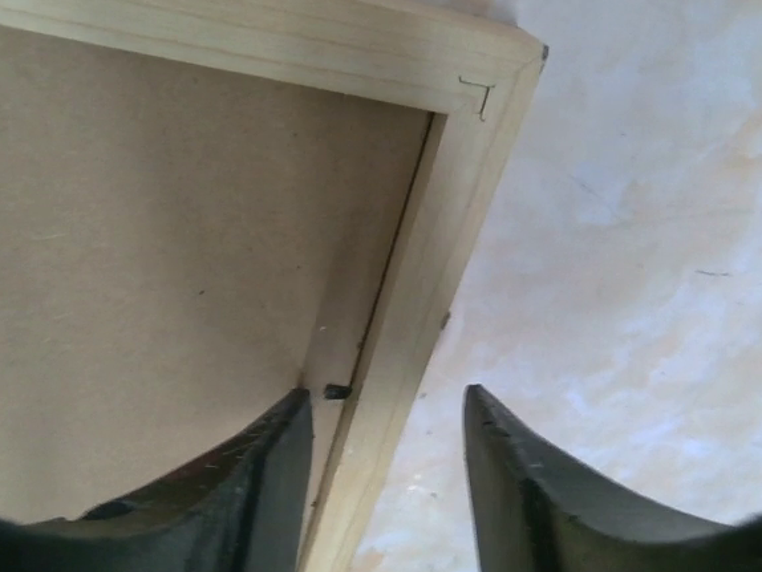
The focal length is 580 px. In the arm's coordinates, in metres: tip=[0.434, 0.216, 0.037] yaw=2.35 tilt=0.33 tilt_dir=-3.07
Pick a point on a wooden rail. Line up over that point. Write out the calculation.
Wooden rail: pixel (422, 311)
Where the gripper would land: (381, 376)
Offset right in the image ≈ 0.010 m
Offset up in the image ≈ 0.021 m
Image right, in the arm's axes = (cos(yaw), sin(yaw)) = (cos(2.35), sin(2.35)) = (-0.703, 0.711)
Image up, in the arm's axes = (-sin(yaw), cos(yaw)) = (-0.711, -0.703)
Move = offset right × image right + offset up × image up = 0.010 × (-0.703, 0.711) + 0.021 × (-0.711, -0.703) = (-0.022, -0.008) m
New position = tip + move = (0.434, 0.216) + (-0.022, -0.008) = (0.412, 0.208) m
Distance to move = √((-0.022)² + (-0.008)²) = 0.023 m
Lined up before moving (within 0.02 m)? 0.023 ≥ 0.02, so no
